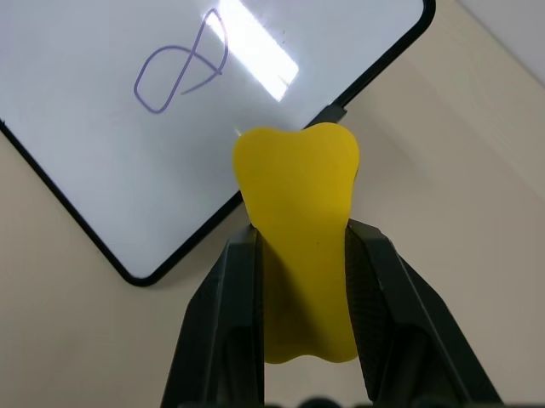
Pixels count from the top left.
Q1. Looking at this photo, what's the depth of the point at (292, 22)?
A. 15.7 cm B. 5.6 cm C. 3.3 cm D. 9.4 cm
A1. A

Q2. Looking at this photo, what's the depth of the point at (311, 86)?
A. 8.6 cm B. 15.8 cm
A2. B

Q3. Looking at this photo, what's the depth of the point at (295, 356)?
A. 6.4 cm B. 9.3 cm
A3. B

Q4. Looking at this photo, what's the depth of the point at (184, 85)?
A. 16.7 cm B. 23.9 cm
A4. A

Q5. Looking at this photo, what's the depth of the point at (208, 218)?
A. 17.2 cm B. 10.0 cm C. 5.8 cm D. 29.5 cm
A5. A

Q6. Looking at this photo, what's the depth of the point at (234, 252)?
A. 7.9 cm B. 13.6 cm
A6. A

